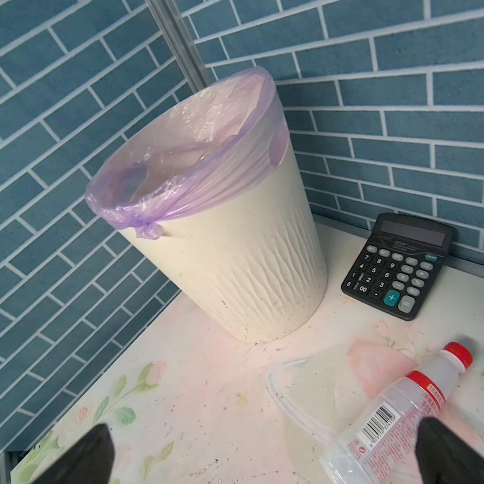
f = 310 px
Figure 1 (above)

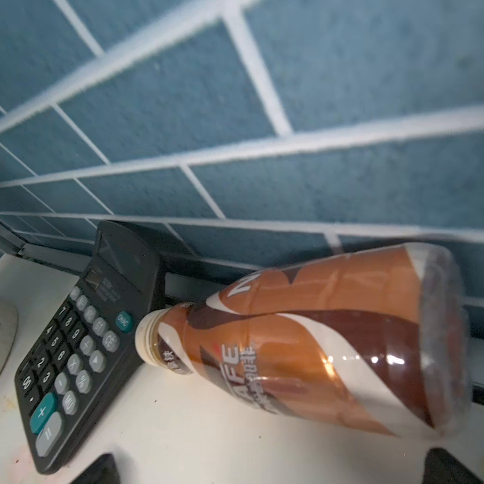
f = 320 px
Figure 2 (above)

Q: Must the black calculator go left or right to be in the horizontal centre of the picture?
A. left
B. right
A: B
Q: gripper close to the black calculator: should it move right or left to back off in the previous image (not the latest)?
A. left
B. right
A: A
